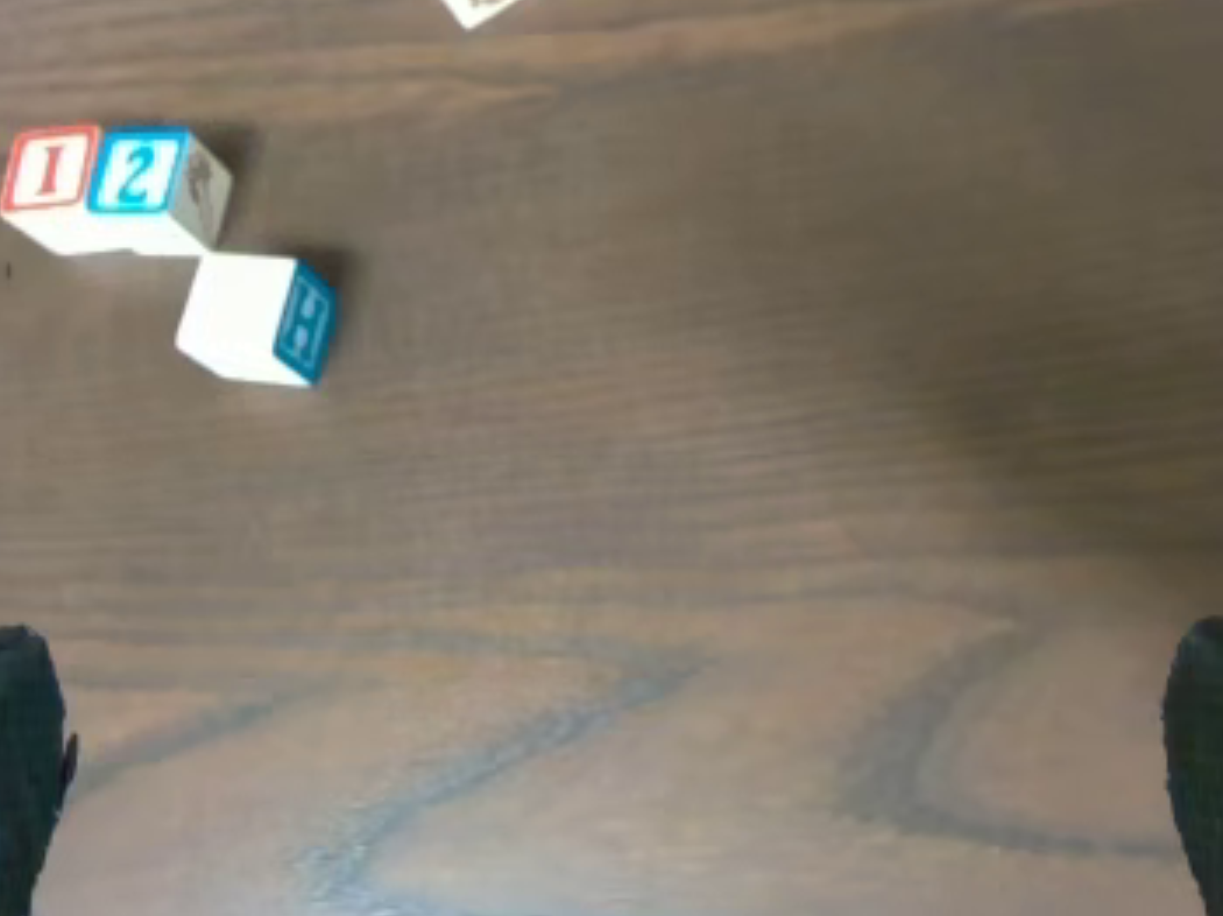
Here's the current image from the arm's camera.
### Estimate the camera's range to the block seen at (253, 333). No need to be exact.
The block seen at (253, 333) is at a depth of 13 inches.

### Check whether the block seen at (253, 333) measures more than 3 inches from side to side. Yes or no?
No.

